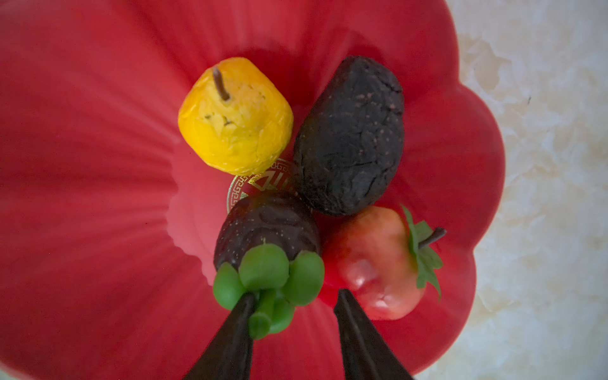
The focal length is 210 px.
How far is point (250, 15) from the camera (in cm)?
10.4
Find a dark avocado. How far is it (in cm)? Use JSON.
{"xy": [350, 135], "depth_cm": 9.7}
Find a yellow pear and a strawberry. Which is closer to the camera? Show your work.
Yellow pear: pixel (234, 114), depth ≈ 8.3 cm
Strawberry: pixel (371, 263), depth ≈ 11.1 cm
Depths: 8.3 < 11.1
Closer to the camera: yellow pear
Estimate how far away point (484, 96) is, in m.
0.17
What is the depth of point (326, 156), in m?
0.10
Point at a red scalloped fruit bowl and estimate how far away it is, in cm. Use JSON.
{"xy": [82, 164], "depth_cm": 10.1}
